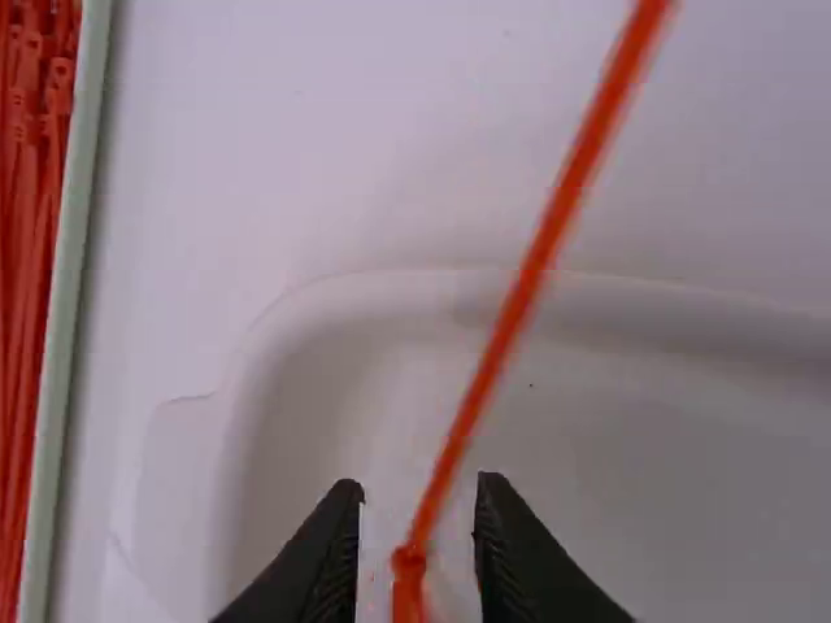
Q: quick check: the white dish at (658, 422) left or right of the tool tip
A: right
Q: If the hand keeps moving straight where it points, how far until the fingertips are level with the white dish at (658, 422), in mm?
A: 34 millimeters
